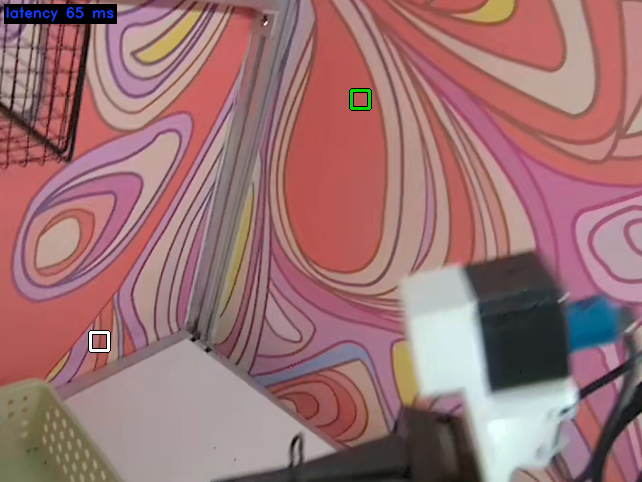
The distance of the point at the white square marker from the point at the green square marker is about 43.6 cm.
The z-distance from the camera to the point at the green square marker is 76.9 cm.
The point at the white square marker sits 79.8 cm from the camera.
